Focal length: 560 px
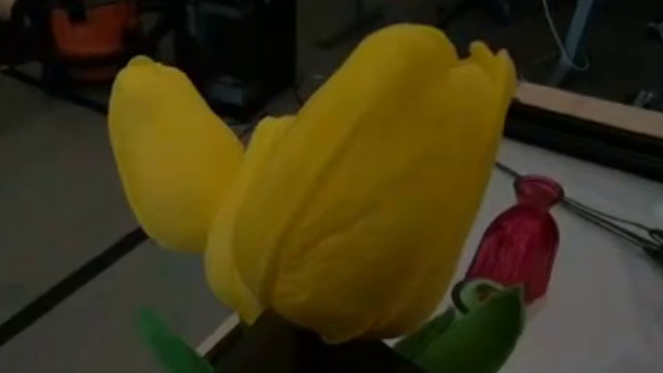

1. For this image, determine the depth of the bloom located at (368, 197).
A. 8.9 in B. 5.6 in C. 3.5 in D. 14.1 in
C. 3.5 in
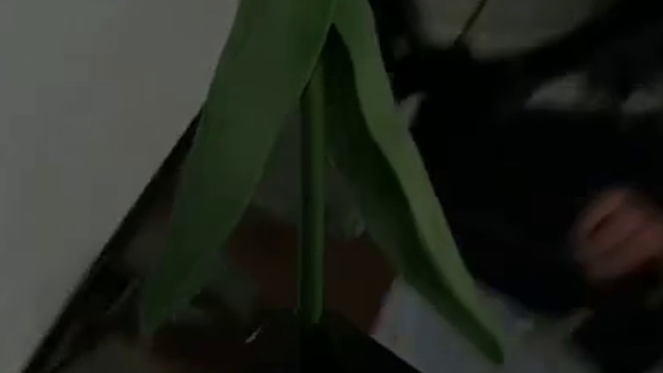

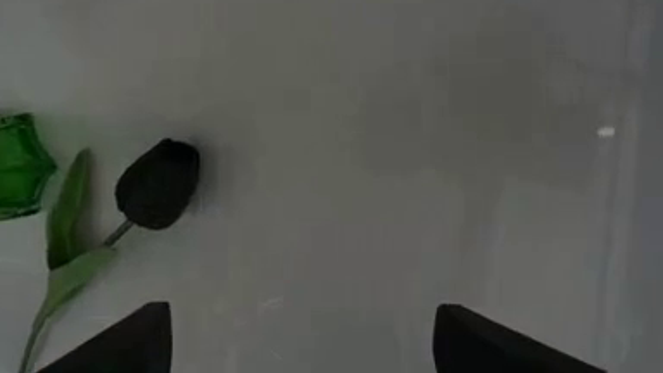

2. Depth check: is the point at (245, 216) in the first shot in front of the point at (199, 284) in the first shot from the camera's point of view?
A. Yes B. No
A. Yes
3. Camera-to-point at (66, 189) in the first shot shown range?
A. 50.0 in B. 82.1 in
B. 82.1 in
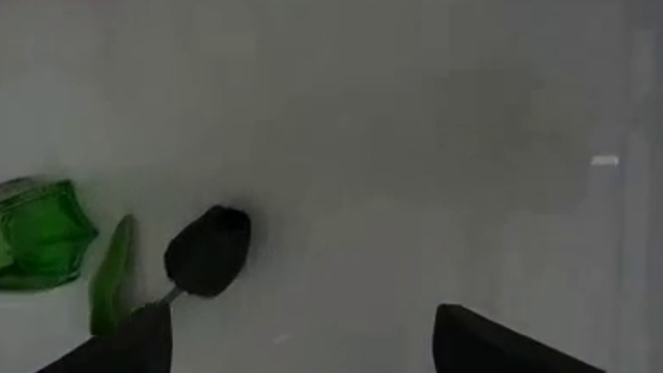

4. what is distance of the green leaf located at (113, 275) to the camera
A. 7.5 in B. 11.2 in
B. 11.2 in
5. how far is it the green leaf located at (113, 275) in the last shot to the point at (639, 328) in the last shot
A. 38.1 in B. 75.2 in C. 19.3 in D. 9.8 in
D. 9.8 in
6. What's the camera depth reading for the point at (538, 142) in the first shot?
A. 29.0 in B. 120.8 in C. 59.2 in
A. 29.0 in
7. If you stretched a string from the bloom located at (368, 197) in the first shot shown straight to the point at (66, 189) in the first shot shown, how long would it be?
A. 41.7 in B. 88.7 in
B. 88.7 in
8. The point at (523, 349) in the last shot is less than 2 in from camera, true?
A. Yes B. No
B. No
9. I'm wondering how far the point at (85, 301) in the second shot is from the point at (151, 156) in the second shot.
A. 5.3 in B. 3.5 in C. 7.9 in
A. 5.3 in
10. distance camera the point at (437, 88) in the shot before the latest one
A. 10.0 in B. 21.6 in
A. 10.0 in
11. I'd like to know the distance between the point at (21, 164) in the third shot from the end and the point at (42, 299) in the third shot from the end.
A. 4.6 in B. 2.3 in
A. 4.6 in
